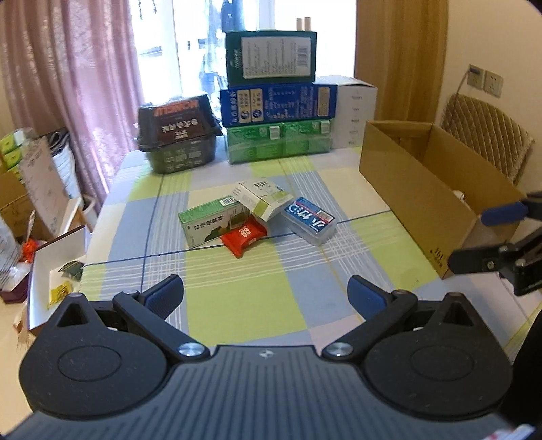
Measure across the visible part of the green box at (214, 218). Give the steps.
Real size ~ 5.7 cm
Edge pixels: (209, 202), (221, 235)
Size in pixels = sqrt((221 - 209)**2 + (235 - 202)**2) = 35 px
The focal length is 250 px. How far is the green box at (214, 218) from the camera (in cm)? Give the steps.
Depth = focal length * real size / size in pixels = 250 * 5.7 / 35 = 40.7 cm
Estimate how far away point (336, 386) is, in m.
0.047
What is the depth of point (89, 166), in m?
1.290
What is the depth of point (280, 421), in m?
0.038
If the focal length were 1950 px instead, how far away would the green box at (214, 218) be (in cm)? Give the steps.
Depth = focal length * real size / size in pixels = 1950 * 5.7 / 35 = 317.6 cm
